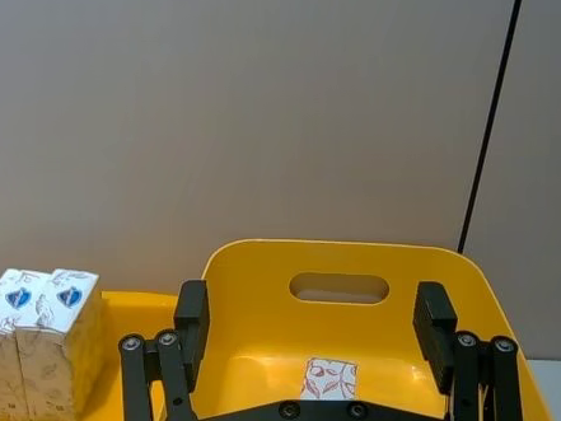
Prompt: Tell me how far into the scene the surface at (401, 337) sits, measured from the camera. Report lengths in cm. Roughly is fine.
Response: 43 centimeters.

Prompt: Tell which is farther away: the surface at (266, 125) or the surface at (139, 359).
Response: The surface at (266, 125).

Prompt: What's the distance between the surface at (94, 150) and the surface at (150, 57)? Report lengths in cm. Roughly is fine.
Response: 8 centimeters.

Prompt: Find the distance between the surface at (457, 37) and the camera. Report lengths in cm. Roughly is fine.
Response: 30 centimeters.

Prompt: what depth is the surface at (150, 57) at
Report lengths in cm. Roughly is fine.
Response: 32 centimeters.

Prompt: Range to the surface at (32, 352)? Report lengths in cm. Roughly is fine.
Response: 34 centimeters.

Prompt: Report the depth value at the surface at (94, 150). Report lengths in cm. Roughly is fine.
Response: 36 centimeters.

